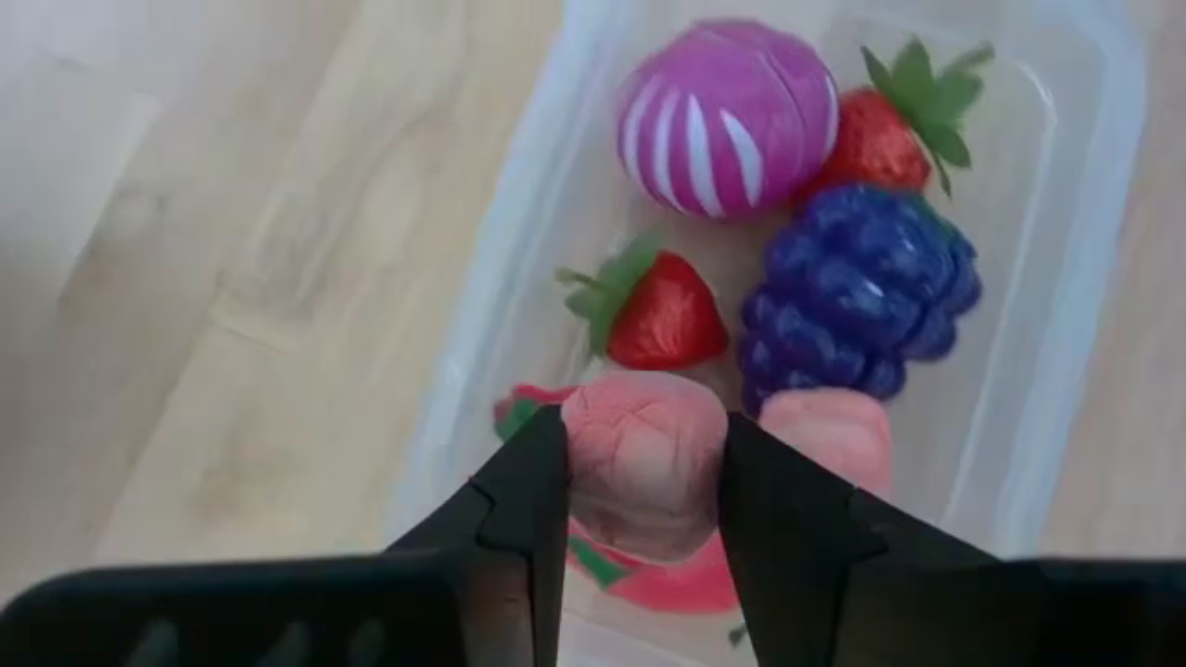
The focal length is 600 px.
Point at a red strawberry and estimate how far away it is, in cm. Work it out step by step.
Position in the image: (643, 304)
Endpoints: (590, 333), (707, 285)
Size in pixels = √((707 − 590)² + (333 − 285)²) = 126 px
True size ≈ 3.1 cm
Distance from the camera = focal length × true size ÷ size in pixels = 600 × 3.1 ÷ 126 = 14.8 cm
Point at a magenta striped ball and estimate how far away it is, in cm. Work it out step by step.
Position in the image: (731, 108)
Endpoints: (652, 195), (804, 43)
Size in pixels = √((804 − 652)² + (195 − 43)²) = 215 px
True size ≈ 4.9 cm
Distance from the camera = focal length × true size ÷ size in pixels = 600 × 4.9 ÷ 215 = 13.7 cm
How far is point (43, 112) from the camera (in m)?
0.19
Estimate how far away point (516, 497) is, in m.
0.07
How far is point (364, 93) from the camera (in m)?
0.19
